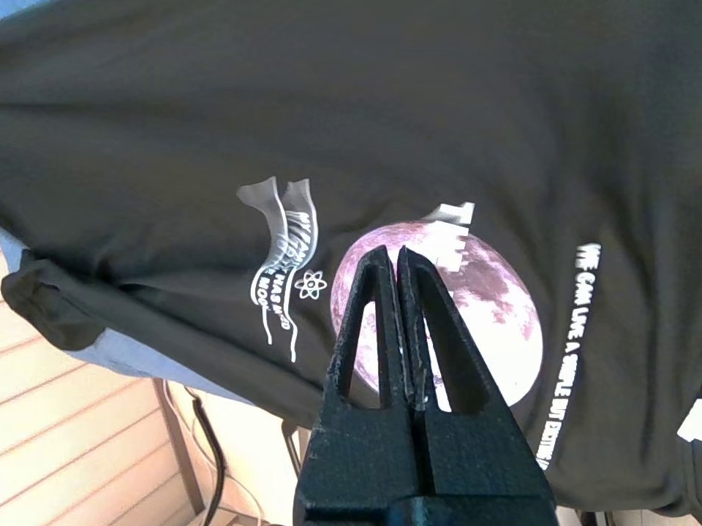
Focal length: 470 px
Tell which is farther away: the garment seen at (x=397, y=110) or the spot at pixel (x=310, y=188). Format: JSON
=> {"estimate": "spot at pixel (x=310, y=188)"}
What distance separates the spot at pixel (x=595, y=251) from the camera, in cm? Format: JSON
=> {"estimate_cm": 22.4}
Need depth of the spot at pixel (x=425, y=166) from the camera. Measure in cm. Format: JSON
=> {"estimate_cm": 26.1}
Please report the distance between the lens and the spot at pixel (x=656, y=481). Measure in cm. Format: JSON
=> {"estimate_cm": 24.7}
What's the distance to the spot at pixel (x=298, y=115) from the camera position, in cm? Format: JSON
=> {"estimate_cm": 29.3}
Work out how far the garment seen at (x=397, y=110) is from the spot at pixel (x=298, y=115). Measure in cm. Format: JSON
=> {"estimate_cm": 6.7}
